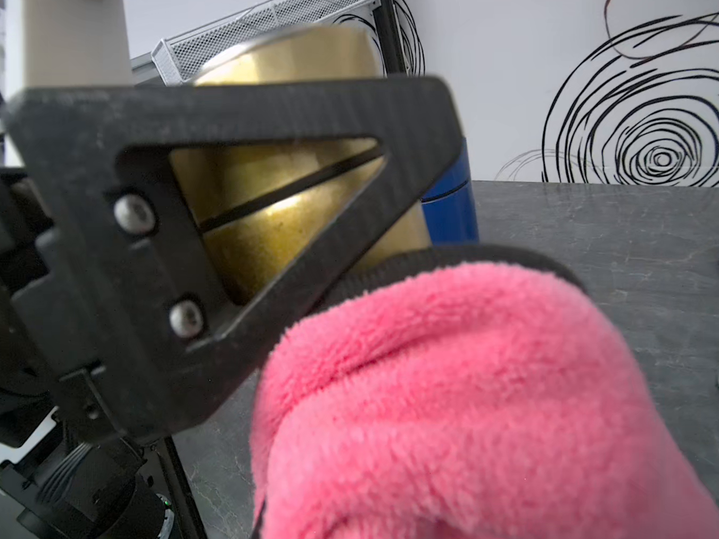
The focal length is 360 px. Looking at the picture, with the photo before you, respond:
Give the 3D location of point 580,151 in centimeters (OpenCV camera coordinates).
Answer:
(36.5, -18.3, 66.4)

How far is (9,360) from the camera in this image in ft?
0.325

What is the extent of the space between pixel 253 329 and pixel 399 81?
5.2cm

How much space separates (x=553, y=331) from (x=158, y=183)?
0.075 meters

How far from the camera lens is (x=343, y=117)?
0.068 meters

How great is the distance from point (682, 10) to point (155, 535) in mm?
821

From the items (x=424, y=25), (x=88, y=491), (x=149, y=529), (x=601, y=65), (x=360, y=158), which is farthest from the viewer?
(x=424, y=25)

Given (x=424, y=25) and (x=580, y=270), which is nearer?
(x=580, y=270)

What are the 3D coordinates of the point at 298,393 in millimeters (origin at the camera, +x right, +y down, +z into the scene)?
(-11, 21, 63)

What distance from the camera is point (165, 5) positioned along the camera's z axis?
0.513 metres

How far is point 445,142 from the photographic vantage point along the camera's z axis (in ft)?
0.232

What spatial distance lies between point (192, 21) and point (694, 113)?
2.374 feet

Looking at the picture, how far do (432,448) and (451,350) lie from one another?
0.047 ft

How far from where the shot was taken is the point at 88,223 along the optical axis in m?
0.059

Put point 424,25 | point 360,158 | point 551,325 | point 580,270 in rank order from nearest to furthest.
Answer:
point 551,325 → point 360,158 → point 580,270 → point 424,25

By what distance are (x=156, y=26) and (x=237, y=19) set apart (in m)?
0.122

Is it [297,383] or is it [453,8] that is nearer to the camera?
[297,383]

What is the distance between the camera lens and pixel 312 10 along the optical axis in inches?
24.91

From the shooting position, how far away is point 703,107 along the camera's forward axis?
1.781 feet

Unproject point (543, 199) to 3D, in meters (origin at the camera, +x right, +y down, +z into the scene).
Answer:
(0.298, -0.106, 0.642)

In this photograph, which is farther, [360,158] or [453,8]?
[453,8]

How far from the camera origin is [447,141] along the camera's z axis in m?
0.071

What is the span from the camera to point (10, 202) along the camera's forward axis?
6.6 centimetres
